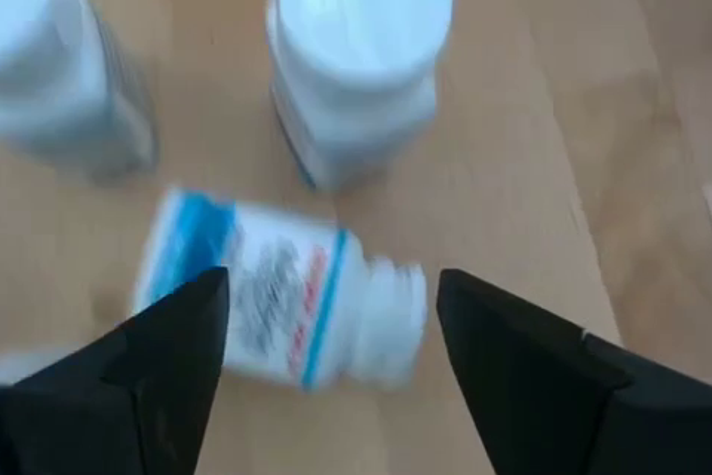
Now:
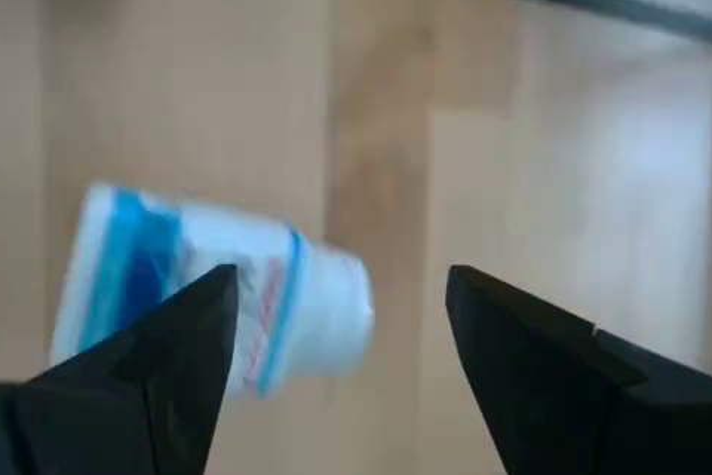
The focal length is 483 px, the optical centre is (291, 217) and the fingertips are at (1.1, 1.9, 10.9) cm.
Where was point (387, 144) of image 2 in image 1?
[661, 235]
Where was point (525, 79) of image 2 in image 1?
out of view
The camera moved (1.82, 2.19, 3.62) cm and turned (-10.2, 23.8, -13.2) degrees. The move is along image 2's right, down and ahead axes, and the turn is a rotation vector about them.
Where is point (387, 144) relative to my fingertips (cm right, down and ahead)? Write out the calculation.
Match in image 1: (661, 235)
Lens distortion: small
Corrected for the turn = (661, 235) rotated by (10.2, -23.8, 13.2) degrees = (407, 201)
Shift in y = 201 - 144 = 57 px
Pixels from centre = 201 - 217 = -16 px
Depth = (focal length * move down - pixels from centre * move ahead) / shift = (483 * 2.19 - (-16) * 3.62) / 57 = (1057.77 - (-57.92)) / 57 = 1115.69 / 57 = 19.6 cm
Right of the camera = (x - centre x) * depth / focal length = (387 - 291) * 19.6 / 483 = 3.9 cm
Down from the camera = (y - centre y) * depth / focal length = (144 - 217) * 19.6 / 483 = -3.0 cm
Offset = (right, down, depth) - fingertips = (3.9, -3.0, 19.6) - (1.1, 1.9, 10.9) = (2.8, -4.9, 8.7) cm
Between the fingers? no
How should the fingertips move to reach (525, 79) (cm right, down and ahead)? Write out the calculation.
Match in image 1: out of view, so can't triangulate
Depth ~ 22.2 cm
Right of the camera ~ 10.9 cm
Down from the camera ~ -6.4 cm
Offset = (right, down, depth) - fingertips = (10.9, -6.4, 22.2) - (1.1, 1.9, 10.9) = (9.8, -8.3, 11.3) cm
Between the fingers? no
